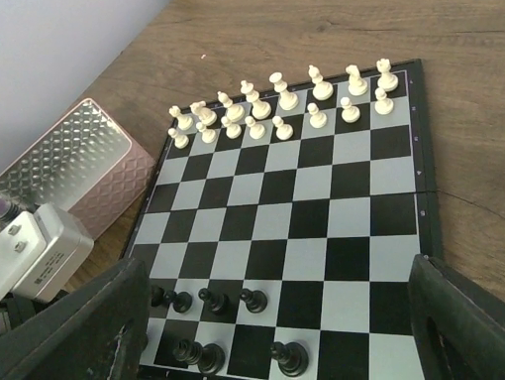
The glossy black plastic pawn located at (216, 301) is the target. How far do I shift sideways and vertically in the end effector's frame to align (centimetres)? It's 4.4 centimetres left and 15.3 centimetres down.
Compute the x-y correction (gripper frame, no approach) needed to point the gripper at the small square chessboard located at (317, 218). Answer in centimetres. Move the gripper 3.1 centimetres right and 10.8 centimetres down.
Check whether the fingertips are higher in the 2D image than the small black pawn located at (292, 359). Yes.
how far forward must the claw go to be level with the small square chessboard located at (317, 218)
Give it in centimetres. 17.3 centimetres along the approach axis.
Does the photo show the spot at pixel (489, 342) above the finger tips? No.
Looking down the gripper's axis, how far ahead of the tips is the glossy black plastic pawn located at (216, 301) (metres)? Around 0.134 metres forward.
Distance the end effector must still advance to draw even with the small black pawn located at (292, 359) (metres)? Around 0.085 metres to go.
